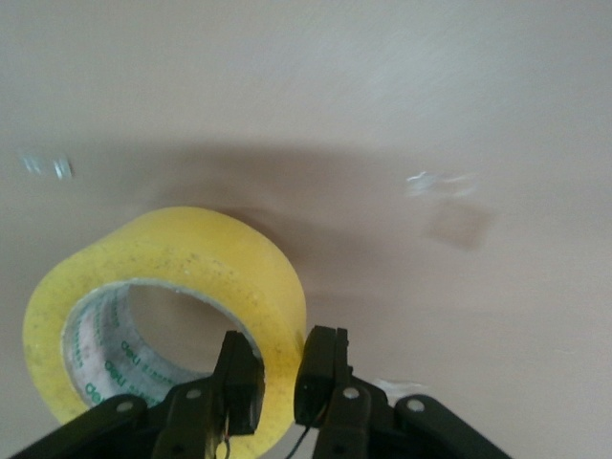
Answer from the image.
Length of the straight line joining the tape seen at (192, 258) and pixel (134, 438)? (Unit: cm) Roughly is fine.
5cm.
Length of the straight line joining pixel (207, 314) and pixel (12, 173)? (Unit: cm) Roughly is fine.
14cm.
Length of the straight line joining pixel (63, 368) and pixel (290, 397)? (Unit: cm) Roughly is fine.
9cm.
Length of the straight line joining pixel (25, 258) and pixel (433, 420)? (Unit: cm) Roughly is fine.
24cm.
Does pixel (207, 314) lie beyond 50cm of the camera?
Nope.
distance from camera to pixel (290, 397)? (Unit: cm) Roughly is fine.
14cm.
